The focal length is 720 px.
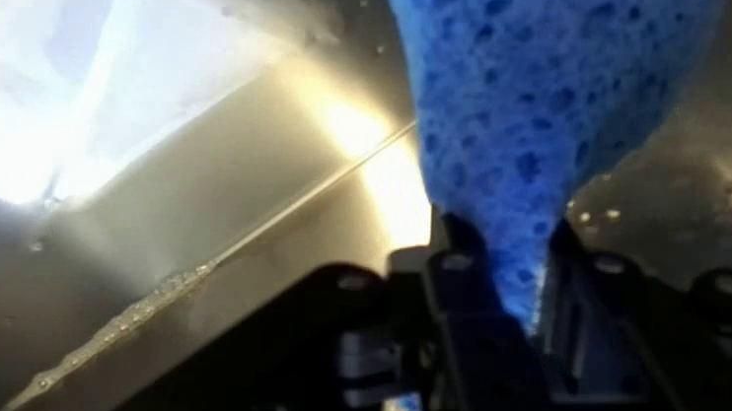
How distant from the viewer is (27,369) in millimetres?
295

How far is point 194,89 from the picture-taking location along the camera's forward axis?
23.9 centimetres

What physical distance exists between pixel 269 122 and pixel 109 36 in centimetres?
6.0

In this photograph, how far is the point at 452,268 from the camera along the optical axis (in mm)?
127

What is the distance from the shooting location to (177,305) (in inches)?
11.23

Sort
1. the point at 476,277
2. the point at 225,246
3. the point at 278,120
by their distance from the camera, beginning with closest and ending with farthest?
the point at 476,277 → the point at 278,120 → the point at 225,246

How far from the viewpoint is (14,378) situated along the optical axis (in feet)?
0.97

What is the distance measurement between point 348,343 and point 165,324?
188mm

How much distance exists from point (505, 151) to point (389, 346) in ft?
0.16

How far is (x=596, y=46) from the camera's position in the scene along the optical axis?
13.9cm

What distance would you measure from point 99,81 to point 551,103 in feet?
0.50

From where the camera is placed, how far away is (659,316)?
0.11m

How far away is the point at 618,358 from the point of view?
10.5cm

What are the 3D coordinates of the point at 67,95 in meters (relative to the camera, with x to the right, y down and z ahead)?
(-0.097, -0.036, 0.231)

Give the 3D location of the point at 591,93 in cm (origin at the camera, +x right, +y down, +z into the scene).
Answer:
(4.5, -2.2, 14.3)

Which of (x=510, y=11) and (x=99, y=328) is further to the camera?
(x=99, y=328)

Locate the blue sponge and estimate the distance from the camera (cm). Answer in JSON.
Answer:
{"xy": [520, 68], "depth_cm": 13.9}

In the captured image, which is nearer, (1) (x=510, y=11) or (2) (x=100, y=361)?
(1) (x=510, y=11)
